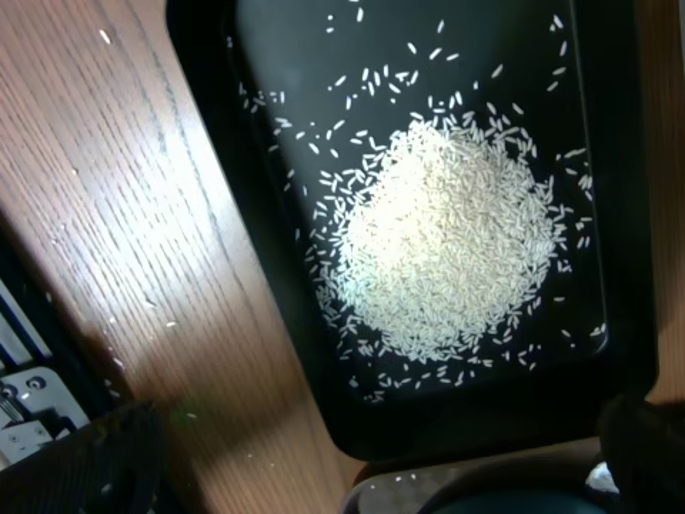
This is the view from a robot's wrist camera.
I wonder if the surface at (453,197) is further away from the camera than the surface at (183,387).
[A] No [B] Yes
[A] No
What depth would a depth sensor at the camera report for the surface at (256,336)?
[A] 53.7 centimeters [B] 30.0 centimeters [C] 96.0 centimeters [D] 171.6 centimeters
[B] 30.0 centimeters
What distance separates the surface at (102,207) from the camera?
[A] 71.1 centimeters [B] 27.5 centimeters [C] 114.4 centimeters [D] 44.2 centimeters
[B] 27.5 centimeters
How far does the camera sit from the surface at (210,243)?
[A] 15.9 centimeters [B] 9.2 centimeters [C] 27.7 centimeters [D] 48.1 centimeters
[C] 27.7 centimeters
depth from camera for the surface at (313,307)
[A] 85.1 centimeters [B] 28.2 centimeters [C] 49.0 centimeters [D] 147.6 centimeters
[B] 28.2 centimeters
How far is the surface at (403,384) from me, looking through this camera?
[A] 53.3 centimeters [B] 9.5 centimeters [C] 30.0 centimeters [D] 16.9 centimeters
[C] 30.0 centimeters
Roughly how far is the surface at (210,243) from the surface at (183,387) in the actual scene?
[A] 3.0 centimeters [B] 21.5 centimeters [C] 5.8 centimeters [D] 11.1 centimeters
[D] 11.1 centimeters
